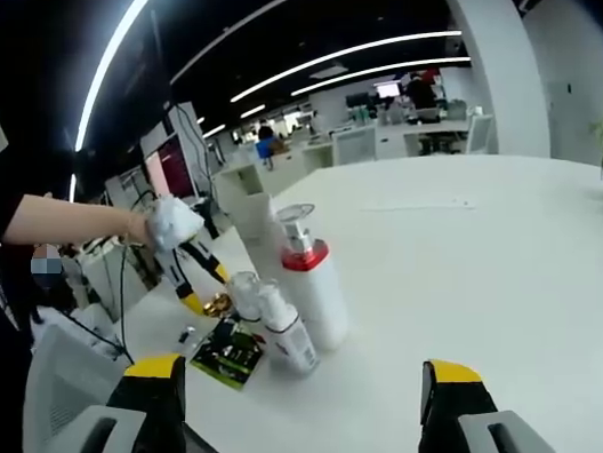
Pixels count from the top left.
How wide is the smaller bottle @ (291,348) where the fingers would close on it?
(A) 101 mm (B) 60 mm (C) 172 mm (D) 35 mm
D
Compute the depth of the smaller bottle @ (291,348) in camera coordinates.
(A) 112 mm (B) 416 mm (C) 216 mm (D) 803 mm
C
